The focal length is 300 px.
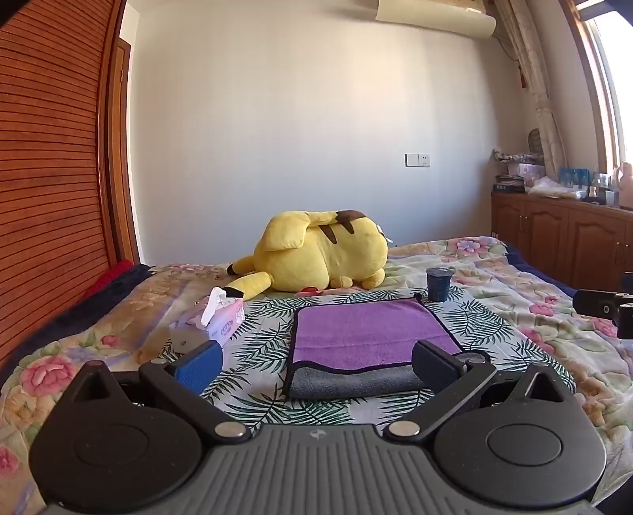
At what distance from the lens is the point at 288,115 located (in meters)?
1.589

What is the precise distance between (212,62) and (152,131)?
1.967 ft

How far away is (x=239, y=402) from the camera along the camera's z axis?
34.9 cm

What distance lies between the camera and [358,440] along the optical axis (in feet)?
0.190

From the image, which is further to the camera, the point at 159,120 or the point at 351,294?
the point at 159,120

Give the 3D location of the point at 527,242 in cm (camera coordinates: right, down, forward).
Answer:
(124.6, -19.0, 144.3)

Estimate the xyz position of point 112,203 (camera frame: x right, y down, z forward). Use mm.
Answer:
(-688, -237, 783)

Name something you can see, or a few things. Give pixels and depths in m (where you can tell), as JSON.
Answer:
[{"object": "wooden wardrobe", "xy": [52, 178]}, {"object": "pink tissue box", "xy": [216, 319], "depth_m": 0.486}, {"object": "dark blue cup", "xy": [438, 284], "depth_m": 0.623}, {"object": "purple towel", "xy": [364, 333], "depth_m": 0.519}, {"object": "yellow plush toy", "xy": [321, 254], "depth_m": 0.801}]

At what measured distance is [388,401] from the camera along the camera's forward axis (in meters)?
0.344

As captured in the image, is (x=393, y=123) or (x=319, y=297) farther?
(x=393, y=123)

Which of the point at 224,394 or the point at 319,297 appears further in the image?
the point at 319,297

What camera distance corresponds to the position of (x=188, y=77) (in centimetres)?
145.5

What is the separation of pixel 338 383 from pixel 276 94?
5.685 ft

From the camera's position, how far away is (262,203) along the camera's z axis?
1741 mm

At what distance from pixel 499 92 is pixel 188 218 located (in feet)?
7.774

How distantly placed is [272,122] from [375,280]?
1285 mm

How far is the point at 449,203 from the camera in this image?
1776mm

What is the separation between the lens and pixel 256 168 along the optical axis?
1.676 meters
